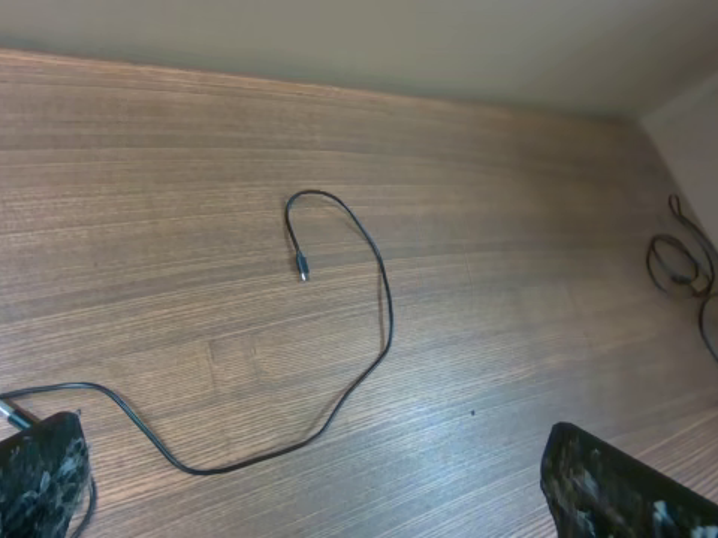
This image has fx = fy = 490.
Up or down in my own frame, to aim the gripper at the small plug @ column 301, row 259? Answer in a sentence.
To aim directly at the small plug @ column 301, row 259, the end effector must shift, in its own frame, down.

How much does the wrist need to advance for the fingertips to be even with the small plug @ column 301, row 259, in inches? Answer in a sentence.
Along the gripper's pointing direction, the small plug @ column 301, row 259 lies ahead of the fingertips by 13.5in.

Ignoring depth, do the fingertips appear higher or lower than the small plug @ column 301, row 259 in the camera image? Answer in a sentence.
The fingertips are lower in the camera image.

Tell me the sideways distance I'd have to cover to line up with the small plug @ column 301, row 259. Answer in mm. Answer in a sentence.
The left/right gap between the gripper fingers and the small plug @ column 301, row 259 measures 19mm to the left.

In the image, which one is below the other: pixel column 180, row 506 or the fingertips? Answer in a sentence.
Pixel column 180, row 506 appears below the fingertips in the image.

